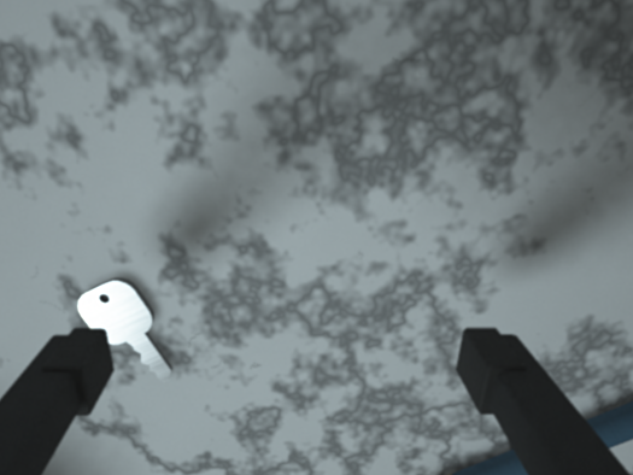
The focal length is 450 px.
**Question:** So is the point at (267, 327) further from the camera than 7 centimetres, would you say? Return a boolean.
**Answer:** True

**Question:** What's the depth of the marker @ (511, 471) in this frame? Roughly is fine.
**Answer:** The camera is 18 centimetres from the marker @ (511, 471).

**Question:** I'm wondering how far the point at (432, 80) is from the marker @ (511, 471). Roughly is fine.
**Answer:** Approximately 15 centimetres.

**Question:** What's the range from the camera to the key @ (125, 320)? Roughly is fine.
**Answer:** Maybe 16 centimetres.

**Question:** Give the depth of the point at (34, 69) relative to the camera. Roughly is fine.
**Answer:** It's 13 centimetres away.

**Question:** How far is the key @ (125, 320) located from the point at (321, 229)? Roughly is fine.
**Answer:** Approximately 8 centimetres.

